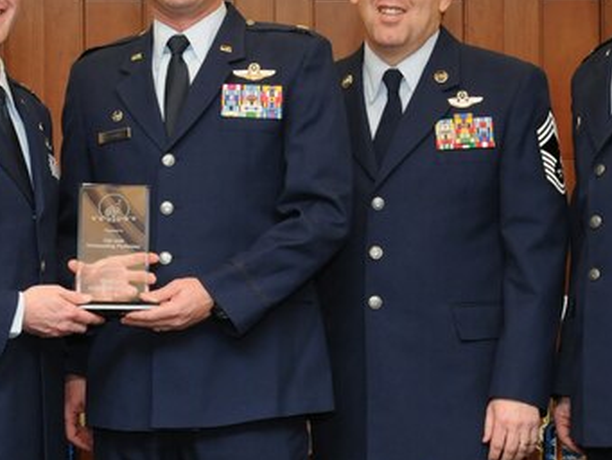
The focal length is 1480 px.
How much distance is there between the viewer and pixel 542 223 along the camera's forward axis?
9.34 ft

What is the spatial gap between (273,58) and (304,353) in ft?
1.80

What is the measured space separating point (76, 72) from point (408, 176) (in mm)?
678

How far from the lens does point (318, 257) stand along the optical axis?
2666mm

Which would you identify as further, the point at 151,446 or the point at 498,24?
the point at 498,24

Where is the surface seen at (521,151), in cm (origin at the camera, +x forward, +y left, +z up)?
(288, -42, 15)

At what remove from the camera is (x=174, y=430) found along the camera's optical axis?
2.67m

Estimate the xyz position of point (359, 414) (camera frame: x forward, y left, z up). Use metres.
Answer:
(2.82, -0.10, -0.35)

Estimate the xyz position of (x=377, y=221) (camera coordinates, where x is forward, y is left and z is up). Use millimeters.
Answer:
(2867, -139, 15)

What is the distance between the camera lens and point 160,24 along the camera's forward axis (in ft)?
9.21

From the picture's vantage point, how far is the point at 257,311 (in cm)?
259

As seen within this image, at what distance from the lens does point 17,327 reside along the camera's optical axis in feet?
8.43

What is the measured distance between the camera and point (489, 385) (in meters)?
2.84

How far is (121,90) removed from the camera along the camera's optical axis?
2780mm

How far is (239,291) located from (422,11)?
0.71 meters

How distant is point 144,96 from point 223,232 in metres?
0.30

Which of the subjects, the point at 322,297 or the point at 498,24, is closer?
the point at 322,297

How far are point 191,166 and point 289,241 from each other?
236 mm

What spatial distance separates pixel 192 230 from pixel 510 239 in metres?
0.62

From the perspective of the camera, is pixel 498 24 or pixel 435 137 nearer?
pixel 435 137

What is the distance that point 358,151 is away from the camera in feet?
9.61
